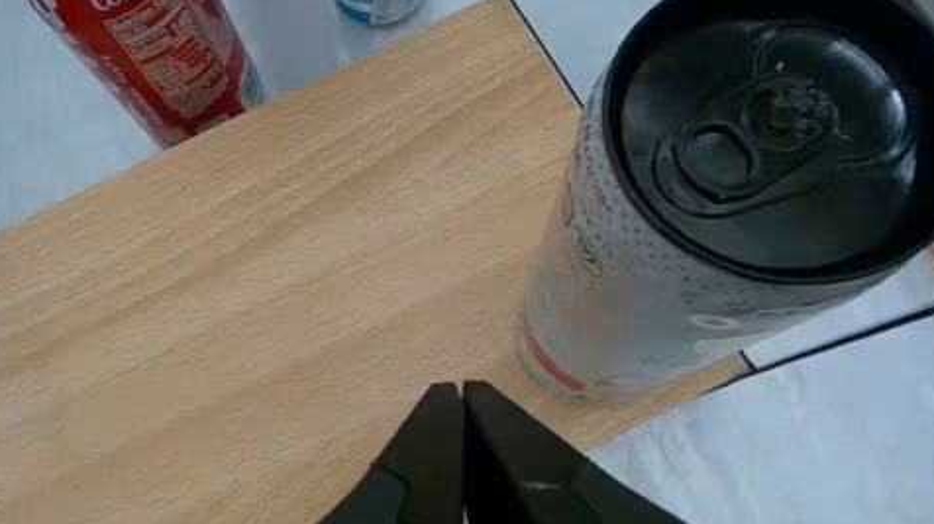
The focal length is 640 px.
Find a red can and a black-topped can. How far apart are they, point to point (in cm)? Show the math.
Red can: at (138, 14), depth ≈ 22.9 cm
Black-topped can: at (772, 169), depth ≈ 10.3 cm
Offset across the image ≈ 17.7 cm
Depth offset = 22.9 - 10.3 = 12.6 cm
Straight-line distance = √(offset across the image² + depth offset²) = √(17.7² + 12.6²) = 21.7 cm
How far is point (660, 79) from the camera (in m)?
0.109
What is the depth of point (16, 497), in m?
0.255
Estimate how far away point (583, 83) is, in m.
0.325
